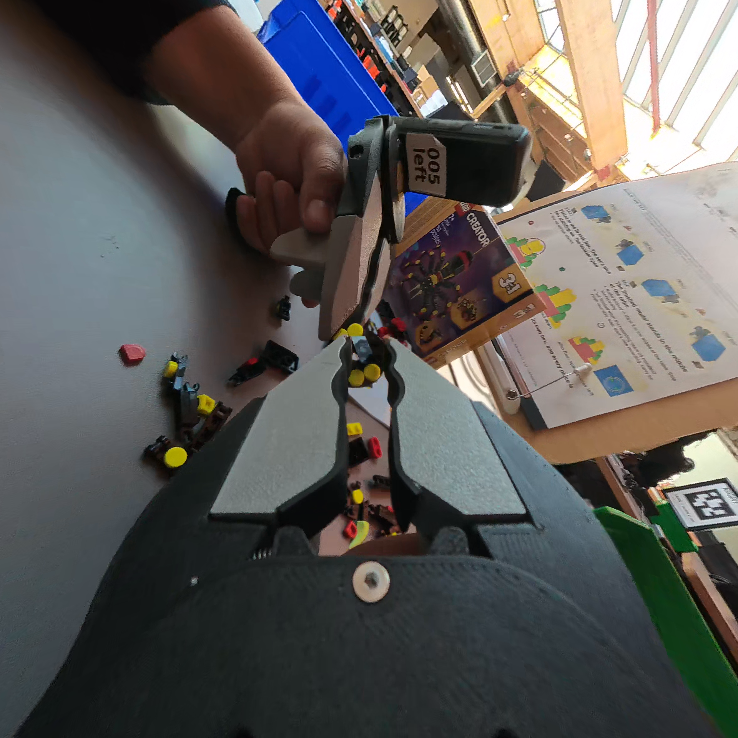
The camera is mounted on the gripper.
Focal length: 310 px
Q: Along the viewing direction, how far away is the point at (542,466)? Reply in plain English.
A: I'd say 7.5 centimetres.
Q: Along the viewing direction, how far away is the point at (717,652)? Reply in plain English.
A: I'd say 34.4 centimetres.
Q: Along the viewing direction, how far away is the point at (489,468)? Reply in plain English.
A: I'd say 7.4 centimetres.
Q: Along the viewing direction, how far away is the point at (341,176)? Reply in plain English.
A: I'd say 17.5 centimetres.
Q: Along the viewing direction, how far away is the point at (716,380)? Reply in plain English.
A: I'd say 30.1 centimetres.
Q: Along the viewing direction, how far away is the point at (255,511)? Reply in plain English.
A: I'd say 6.4 centimetres.
